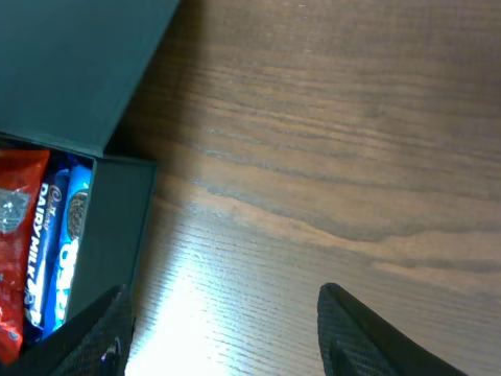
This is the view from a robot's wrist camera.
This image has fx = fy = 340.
Question: To set a sponge in the same half of the image as the lid, should the robot put it in the right or left half?
A: left
B: right
Answer: A: left

Question: Using screen coordinates where y increases downward, is the dy needed to move a cursor from the lid to the blue packet at [50, 207] positive or negative?
A: positive
B: negative
Answer: A: positive

Question: Treating the picture as a map oriented with north at the top, which is further south: the lid or the blue packet at [50, 207]?
A: the lid
B: the blue packet
Answer: B: the blue packet

